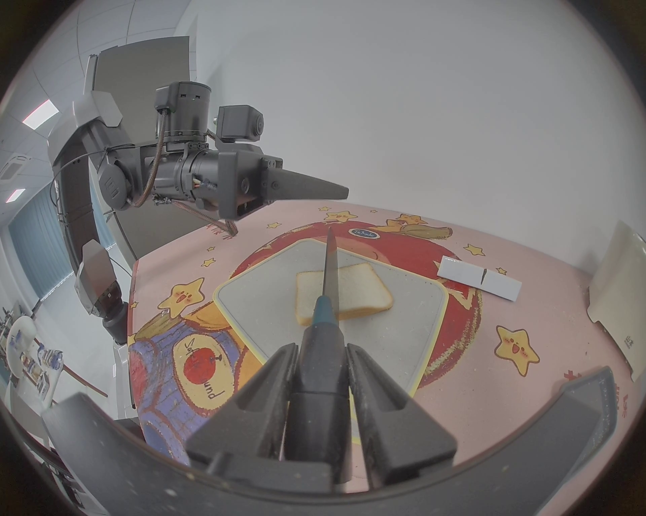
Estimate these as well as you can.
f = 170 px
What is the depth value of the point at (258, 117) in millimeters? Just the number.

117

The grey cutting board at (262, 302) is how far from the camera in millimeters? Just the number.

202

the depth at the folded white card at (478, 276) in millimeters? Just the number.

176

